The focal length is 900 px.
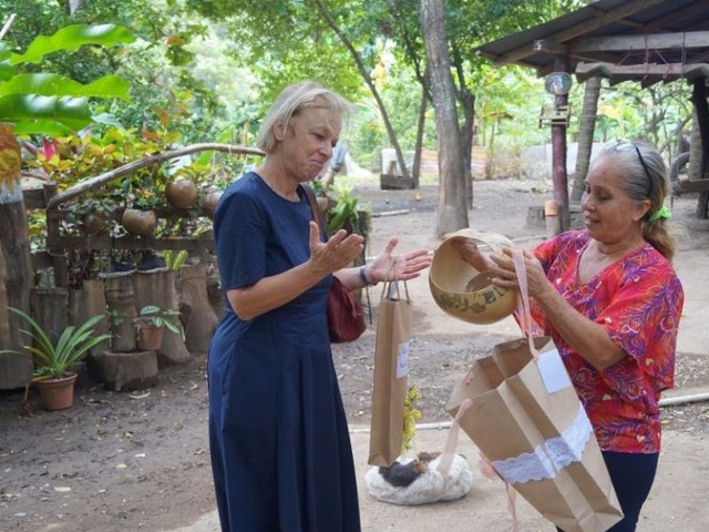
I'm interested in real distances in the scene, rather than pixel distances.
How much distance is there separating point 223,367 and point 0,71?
2.93m

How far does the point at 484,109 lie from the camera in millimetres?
25055

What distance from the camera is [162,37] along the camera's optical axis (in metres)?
12.5

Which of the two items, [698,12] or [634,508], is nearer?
[634,508]

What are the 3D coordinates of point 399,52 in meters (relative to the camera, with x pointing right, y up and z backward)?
(0.95, 4.48, -18.87)

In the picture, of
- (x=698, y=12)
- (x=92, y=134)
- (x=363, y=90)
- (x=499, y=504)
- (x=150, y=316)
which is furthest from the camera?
(x=363, y=90)

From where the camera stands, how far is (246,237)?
89.0 inches

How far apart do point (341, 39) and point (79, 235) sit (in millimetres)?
12445

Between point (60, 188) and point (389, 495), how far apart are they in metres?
3.84

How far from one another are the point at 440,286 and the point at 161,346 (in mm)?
4483

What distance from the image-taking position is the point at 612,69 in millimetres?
10373

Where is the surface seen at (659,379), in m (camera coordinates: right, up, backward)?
(0.76, -0.28, -2.23)

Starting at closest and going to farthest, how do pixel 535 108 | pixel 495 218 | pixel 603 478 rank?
pixel 603 478 < pixel 495 218 < pixel 535 108

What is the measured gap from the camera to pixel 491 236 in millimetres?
2279

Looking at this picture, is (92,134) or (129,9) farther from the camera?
(129,9)

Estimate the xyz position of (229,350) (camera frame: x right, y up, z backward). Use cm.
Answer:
(-33, -22, -237)

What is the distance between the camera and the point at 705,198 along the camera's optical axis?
13830mm

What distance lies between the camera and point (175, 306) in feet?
21.2

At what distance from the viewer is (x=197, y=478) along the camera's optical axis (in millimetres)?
4617

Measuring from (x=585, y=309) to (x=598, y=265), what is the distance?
0.42 feet

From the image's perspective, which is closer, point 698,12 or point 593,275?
point 593,275

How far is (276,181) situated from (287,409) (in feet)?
1.98

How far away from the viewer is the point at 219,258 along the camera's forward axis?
7.55ft
